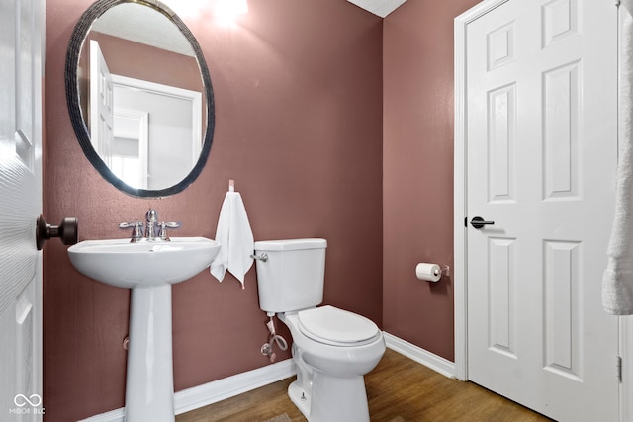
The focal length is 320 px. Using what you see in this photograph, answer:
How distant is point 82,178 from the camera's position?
4.60 feet

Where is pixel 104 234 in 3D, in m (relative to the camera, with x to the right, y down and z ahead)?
(-0.95, 0.11, 1.44)

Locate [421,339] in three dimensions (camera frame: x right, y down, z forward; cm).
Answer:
(68, 83, 207)

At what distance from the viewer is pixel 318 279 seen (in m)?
1.82

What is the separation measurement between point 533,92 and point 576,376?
4.30 feet

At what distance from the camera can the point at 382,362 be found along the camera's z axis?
2064mm

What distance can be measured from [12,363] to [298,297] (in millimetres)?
1391

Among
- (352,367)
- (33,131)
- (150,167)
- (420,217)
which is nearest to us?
(33,131)

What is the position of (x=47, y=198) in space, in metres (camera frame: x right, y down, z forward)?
(-1.11, -0.05, 1.32)

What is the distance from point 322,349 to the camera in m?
1.30

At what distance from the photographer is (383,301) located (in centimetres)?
238

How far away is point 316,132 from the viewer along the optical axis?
2.11m

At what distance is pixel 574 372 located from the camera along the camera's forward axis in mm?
1407

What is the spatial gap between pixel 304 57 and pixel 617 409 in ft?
7.65

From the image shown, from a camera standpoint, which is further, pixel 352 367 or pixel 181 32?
pixel 181 32

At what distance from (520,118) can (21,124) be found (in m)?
1.88

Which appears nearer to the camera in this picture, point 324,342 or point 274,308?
point 324,342

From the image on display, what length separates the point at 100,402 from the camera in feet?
4.68

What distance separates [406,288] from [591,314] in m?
1.02

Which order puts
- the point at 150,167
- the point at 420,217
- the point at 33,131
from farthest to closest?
1. the point at 420,217
2. the point at 150,167
3. the point at 33,131

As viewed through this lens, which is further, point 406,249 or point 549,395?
point 406,249

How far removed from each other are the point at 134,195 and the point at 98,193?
0.14m

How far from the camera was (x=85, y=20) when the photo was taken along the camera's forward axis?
4.63ft
